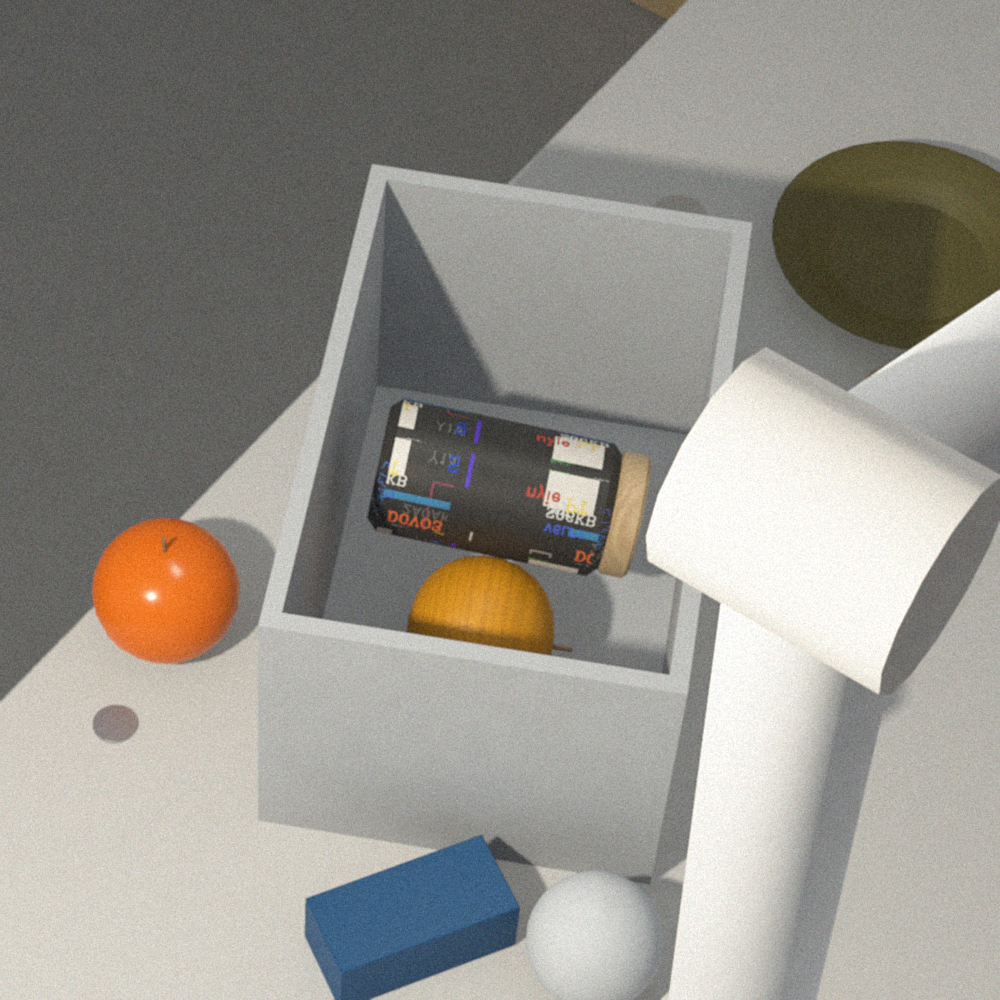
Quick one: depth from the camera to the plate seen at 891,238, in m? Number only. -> 1.81
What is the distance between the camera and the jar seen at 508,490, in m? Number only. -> 1.54
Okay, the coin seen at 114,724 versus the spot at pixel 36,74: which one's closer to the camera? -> coin seen at 114,724
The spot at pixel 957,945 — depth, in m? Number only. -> 1.53
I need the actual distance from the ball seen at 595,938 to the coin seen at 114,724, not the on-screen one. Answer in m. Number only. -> 0.29
